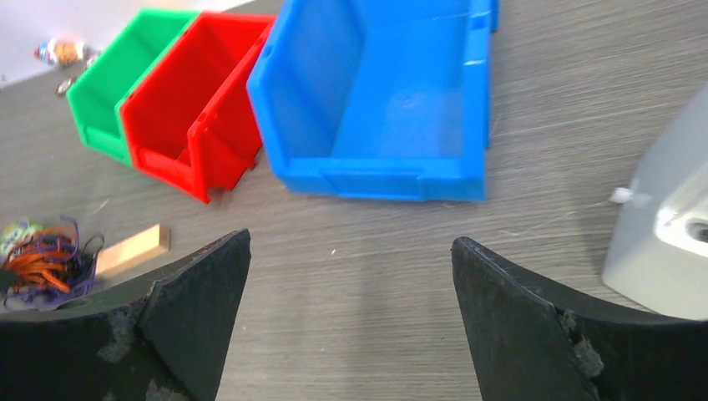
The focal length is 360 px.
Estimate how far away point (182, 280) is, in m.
0.09
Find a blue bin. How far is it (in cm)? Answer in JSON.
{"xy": [370, 78], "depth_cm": 36.2}
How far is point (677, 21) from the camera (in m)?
0.28
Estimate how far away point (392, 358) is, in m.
0.24
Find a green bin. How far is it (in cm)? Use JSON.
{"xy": [102, 89], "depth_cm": 42.6}
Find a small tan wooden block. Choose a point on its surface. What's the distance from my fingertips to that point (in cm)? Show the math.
Where the fingertips would meet: pixel (348, 242), depth: about 14.9 cm
Small tan wooden block: pixel (146, 246), depth: about 34.1 cm
Ahead = object depth - fingertip depth = 34.1 - 14.9 = 19.2 cm
Right of the fingertips: about -19.6 cm
Down from the fingertips: about 2.5 cm
Distance = sqrt(ahead^2 + right^2 + down^2) = sqrt(19.2^2 + (-19.6)^2 + 2.5^2) = 27.6 cm
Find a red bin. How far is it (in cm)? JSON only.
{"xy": [193, 137], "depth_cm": 29.4}
